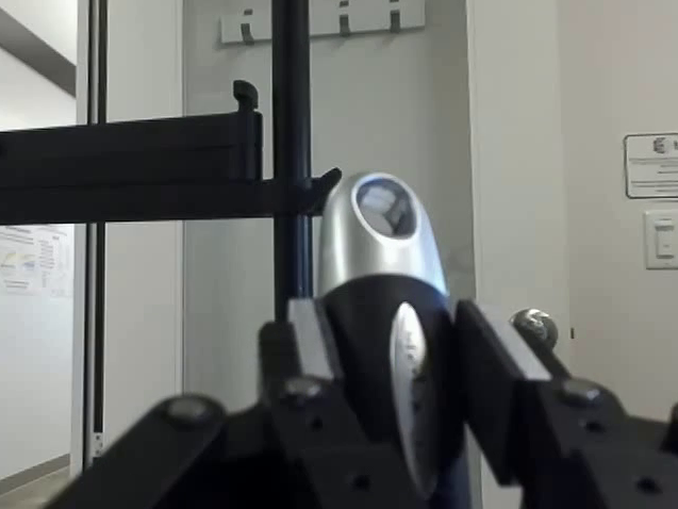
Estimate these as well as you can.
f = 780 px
<question>Pixel (x=37, y=342) vs pixel (x=656, y=55), which is nearer the lens? Format: JSON</question>
<answer>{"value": "pixel (x=656, y=55)"}</answer>
<question>How far does pixel (x=549, y=363) sit from pixel (x=32, y=271)? In m, please. Format: JSON</question>
<answer>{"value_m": 4.24}</answer>
<question>Please tell me the depth of pixel (x=32, y=271) as seen from the camera. In m, please. Format: JSON</question>
<answer>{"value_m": 4.04}</answer>
<question>What's the z-distance of pixel (x=5, y=119) from the camera? In m, please. Format: JSON</question>
<answer>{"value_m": 3.56}</answer>
<question>Is pixel (x=549, y=363) more in the foreground than pixel (x=119, y=343)? Format: JSON</question>
<answer>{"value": true}</answer>
<question>What depth would a depth sensor at the camera report for pixel (x=633, y=272)? In m, please. Format: JSON</question>
<answer>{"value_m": 1.70}</answer>
